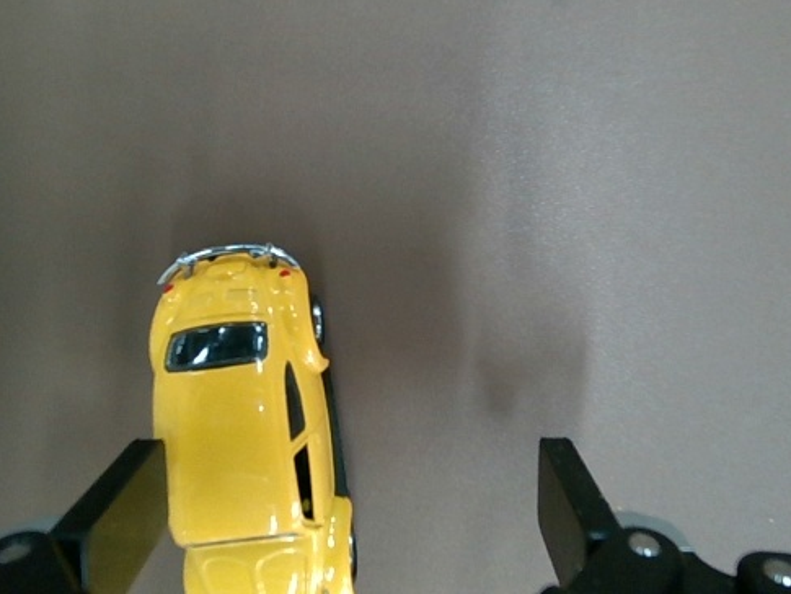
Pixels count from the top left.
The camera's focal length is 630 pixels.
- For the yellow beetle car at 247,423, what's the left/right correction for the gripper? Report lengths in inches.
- left 1.0 in
